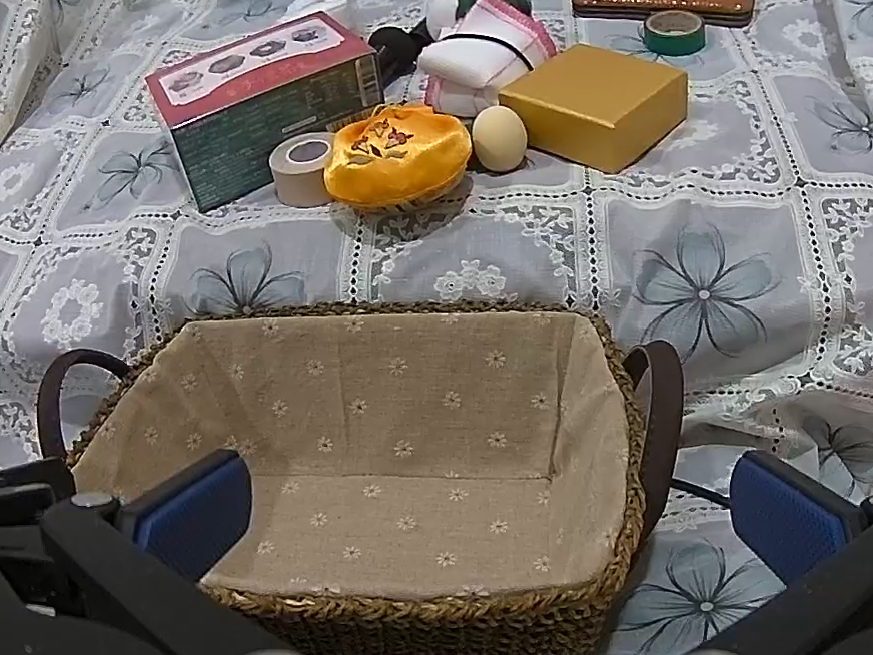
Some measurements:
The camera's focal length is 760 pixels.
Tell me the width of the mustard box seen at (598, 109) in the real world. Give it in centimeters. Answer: It's about 10.3 centimeters across.
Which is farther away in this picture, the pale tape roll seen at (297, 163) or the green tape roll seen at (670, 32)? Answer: The green tape roll sits farther back.
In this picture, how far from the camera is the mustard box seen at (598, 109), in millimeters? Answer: Roughly 414 millimeters.
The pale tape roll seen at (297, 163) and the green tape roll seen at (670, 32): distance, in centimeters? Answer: The distance is about 28.4 centimeters.
